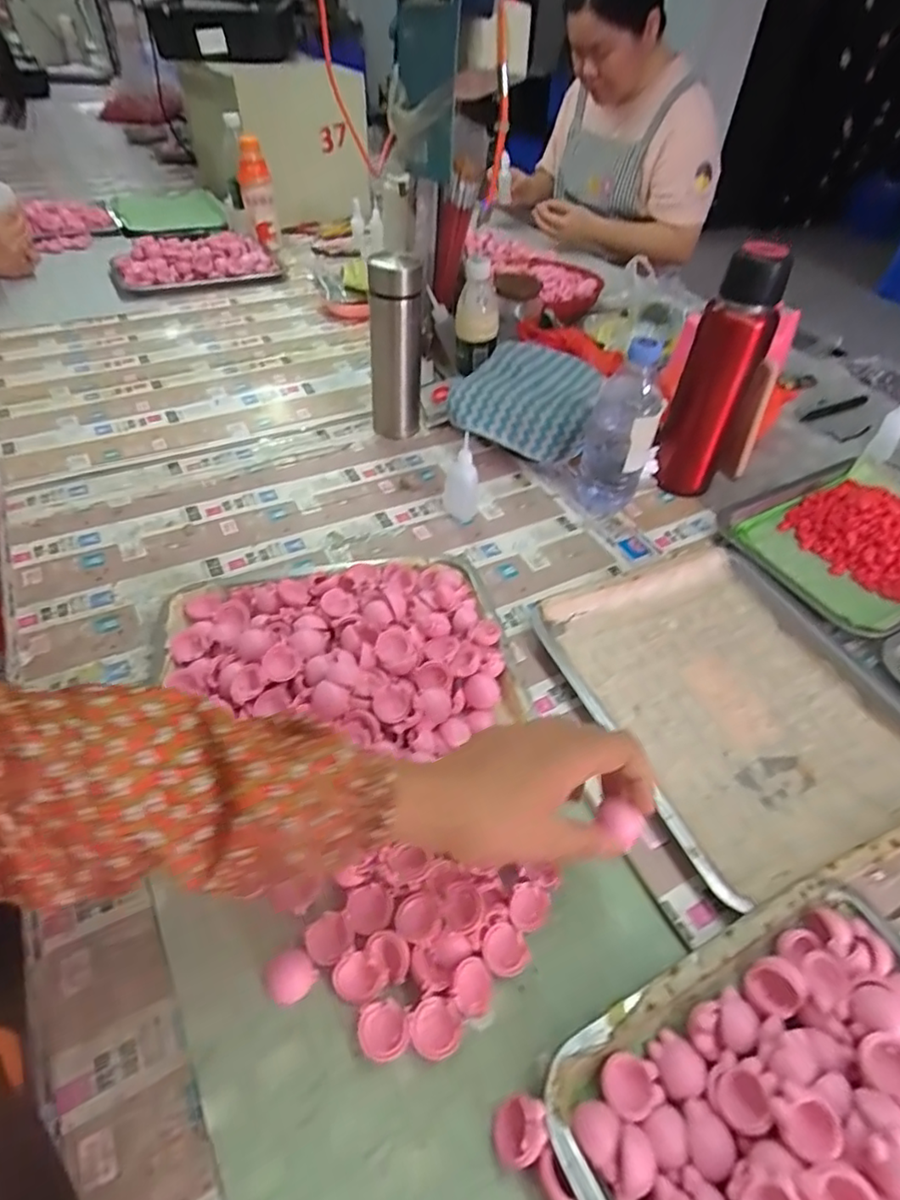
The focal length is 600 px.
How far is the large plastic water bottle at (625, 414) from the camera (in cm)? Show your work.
Endpoints: (647, 335), (598, 515)
True size ≈ 21.1 cm
Size in the image = √((647 - 598)² + (515 - 335)²) = 187 px
Depth = focal length × true size / size in the image = 600 × 21.1 / 187 = 67.7 cm
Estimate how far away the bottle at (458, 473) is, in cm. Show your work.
Endpoints: (468, 434), (458, 522)
True size ≈ 10.3 cm
Size in the image = √((468 - 458)² + (522 - 434)²) = 89 px
Depth = focal length × true size / size in the image = 600 × 10.3 / 89 = 69.4 cm
